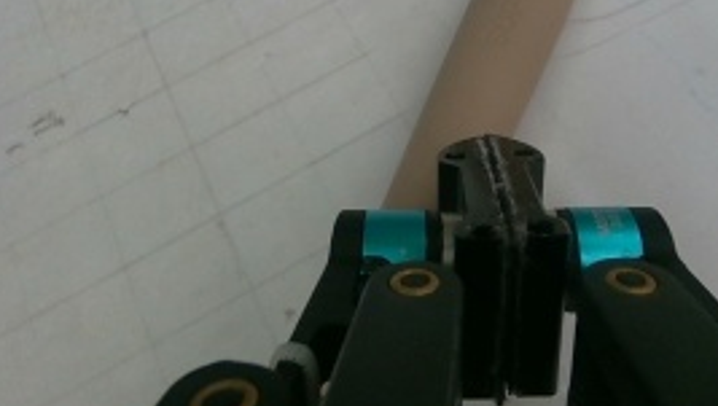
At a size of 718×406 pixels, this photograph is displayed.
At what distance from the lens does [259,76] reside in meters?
0.15

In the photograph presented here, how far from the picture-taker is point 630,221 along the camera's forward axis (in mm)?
77

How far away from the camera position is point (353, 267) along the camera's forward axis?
8.2 cm

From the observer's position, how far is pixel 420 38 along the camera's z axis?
14.1 centimetres

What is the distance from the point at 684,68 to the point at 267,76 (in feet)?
0.32

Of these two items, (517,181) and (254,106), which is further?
(254,106)

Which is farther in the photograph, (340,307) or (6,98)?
(6,98)

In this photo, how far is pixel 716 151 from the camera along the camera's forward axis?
0.12 m

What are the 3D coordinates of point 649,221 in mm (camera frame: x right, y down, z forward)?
(40, 3, 76)

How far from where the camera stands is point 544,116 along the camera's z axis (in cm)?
12.7

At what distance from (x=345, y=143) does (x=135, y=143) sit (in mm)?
52

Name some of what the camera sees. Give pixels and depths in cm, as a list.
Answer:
- spatula (488, 73): 11.8 cm

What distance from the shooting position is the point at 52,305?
0.14m

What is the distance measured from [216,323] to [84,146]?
0.192 ft

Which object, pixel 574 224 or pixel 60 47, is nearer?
pixel 574 224

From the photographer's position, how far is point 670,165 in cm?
11.8

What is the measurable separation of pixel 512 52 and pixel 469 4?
2.4 centimetres

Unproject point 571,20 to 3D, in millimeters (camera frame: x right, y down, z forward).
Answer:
(51, -44, 134)
